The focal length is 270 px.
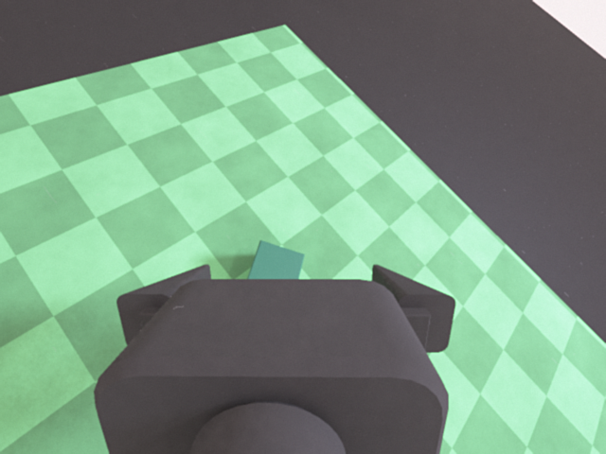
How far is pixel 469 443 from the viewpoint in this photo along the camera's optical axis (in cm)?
24.7

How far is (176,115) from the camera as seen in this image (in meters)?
0.31

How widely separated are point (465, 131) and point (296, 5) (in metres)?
1.36

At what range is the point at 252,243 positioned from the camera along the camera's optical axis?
27.0 cm

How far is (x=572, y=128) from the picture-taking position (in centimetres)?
205.8

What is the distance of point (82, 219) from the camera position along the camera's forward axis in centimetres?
23.9

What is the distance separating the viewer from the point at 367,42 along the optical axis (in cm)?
180.6

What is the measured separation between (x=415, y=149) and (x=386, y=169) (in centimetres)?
128.3

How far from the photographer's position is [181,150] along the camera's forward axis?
0.958 ft

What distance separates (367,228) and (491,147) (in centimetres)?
182.9

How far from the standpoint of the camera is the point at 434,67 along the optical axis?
6.211ft

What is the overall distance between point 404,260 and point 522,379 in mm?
171

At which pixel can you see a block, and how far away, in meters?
[276, 263], 0.226 meters

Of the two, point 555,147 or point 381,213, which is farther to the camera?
point 555,147

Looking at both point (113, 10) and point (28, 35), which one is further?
point (113, 10)

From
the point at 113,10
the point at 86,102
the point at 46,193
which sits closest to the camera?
the point at 46,193

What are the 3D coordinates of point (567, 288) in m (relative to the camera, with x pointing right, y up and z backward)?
(1.329, -0.311, -1.359)

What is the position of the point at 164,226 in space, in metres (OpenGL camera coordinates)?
(-0.131, 0.000, -0.255)
